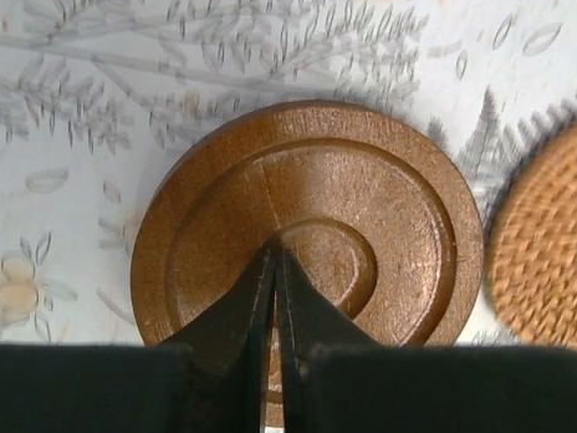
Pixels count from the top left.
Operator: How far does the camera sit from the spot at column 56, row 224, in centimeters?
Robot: 14.0 cm
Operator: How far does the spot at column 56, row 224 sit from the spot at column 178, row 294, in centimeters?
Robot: 4.1 cm
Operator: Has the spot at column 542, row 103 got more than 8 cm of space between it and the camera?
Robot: Yes
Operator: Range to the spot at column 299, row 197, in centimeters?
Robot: 14.4 cm
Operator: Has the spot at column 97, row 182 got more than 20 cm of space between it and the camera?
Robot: No
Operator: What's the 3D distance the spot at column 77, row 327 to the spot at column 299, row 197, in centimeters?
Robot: 8.2 cm
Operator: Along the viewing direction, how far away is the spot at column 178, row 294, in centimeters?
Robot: 14.6 cm
